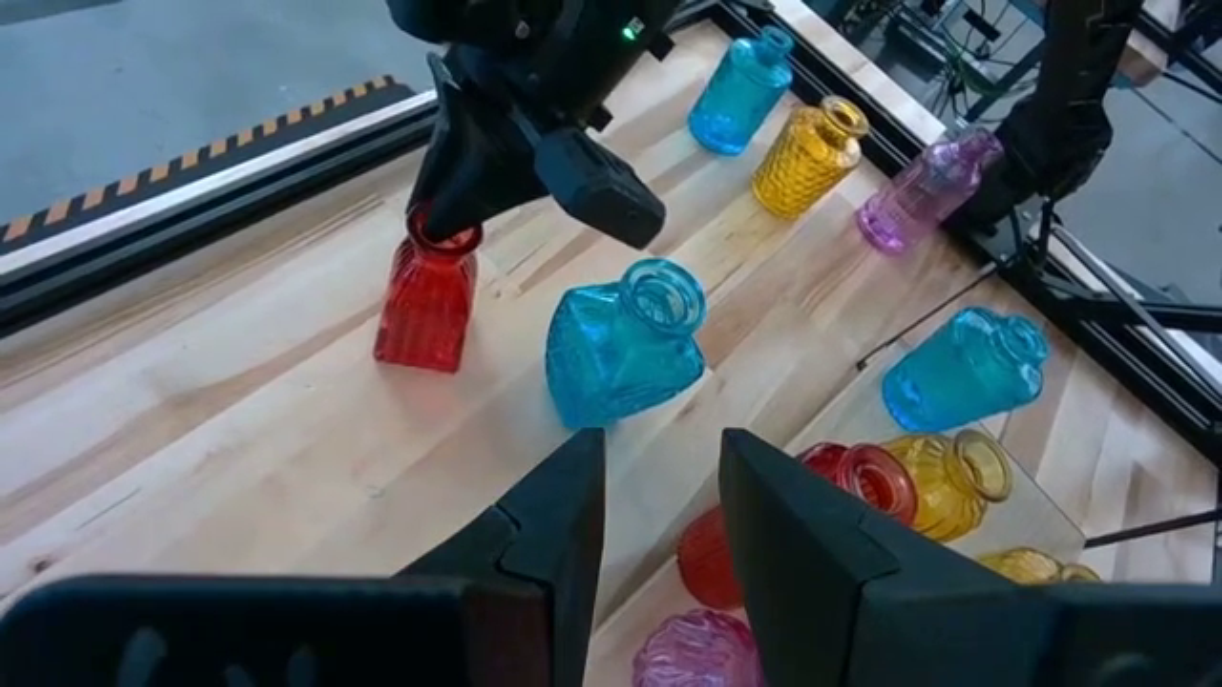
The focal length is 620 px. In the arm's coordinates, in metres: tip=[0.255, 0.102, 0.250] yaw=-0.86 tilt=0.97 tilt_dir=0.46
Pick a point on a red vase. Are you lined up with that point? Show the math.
Red vase: at (430, 294)
Where the gripper would land if lowered straight down: (462, 646)
Offset right in the picture ≈ -0.048 m
Offset up in the picture ≈ 0.159 m
Picture right, in the arm's axes = (cos(yaw), sin(yaw)) = (cos(-0.86), sin(-0.86)) = (0.652, -0.758)
Picture up, in the arm's axes = (-sin(yaw), cos(yaw)) = (0.758, 0.652)
Move = offset right * picture right + offset up * picture up = -0.048 * (0.652, -0.758) + 0.159 * (0.758, 0.652) = (0.089, 0.140) m
New position = tip + move = (0.255, 0.102) + (0.089, 0.140) = (0.344, 0.242) m
Distance to move = sqrt(0.089^2 + 0.140^2) = 0.166 m
Lined up (within 0.02 m)? 0.166 >= 0.02, so no
